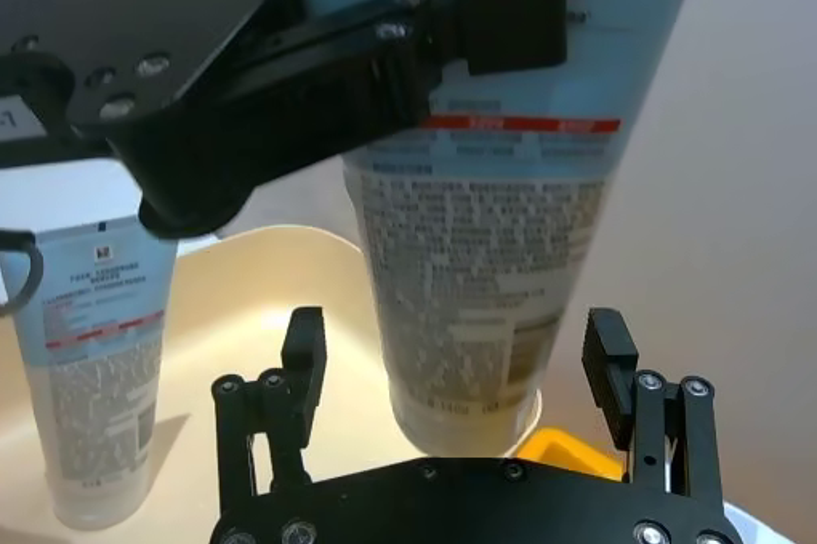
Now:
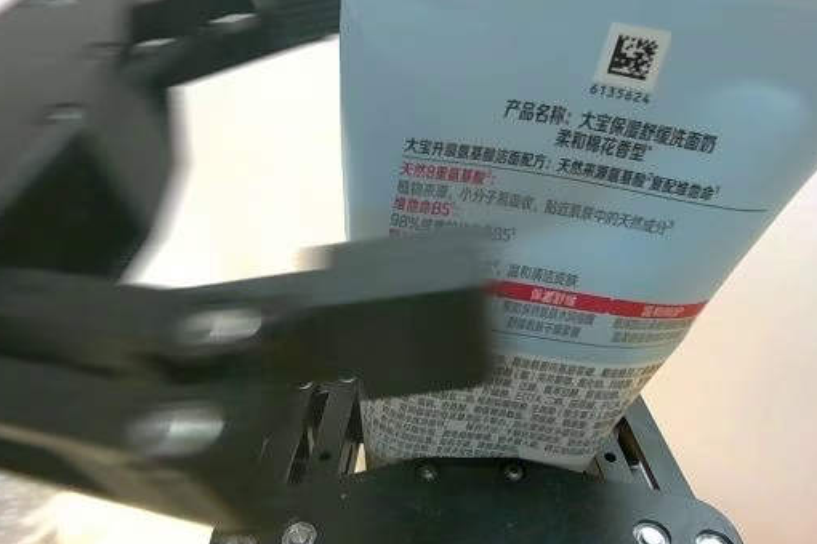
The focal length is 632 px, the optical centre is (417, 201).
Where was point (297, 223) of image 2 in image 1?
hidden
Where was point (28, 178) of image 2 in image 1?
[249, 20]
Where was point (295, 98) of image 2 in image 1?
hidden
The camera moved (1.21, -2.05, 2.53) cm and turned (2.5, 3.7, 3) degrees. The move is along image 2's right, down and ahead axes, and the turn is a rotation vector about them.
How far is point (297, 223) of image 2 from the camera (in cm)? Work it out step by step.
Match in image 1: hidden, so can't triangulate
Depth ≈ 43.5 cm
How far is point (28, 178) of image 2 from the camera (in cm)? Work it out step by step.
Match in image 1: (249, 20)
Lens distortion: small
Without the rotation = (249, 20) rotated by (-2.5, -3.7, -3) degrees = (198, 56)
Disparity in x = 198 - 28 = 170 px
Pixels from centre = 198 - 417 = -219 px
Depth = (focal length · move right - pixels from centre · move ahead) / disparity = (632 · 1.21 - (-219) · 2.53) / 170 = (764.72 - (-554.07)) / 170 = 1318.79 / 170 = 7.8 cm
